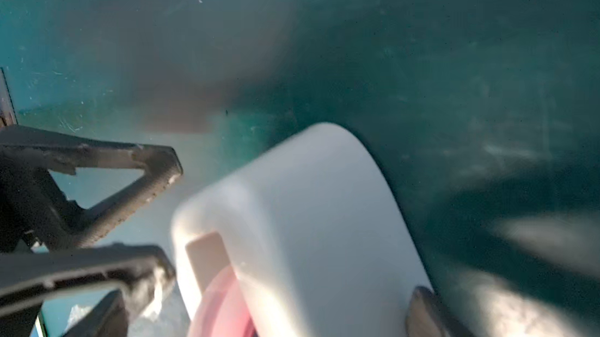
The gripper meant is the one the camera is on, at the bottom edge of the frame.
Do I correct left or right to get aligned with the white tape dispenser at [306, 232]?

Right

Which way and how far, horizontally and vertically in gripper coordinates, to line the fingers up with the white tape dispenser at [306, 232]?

0.5 inches right, 0.9 inches up

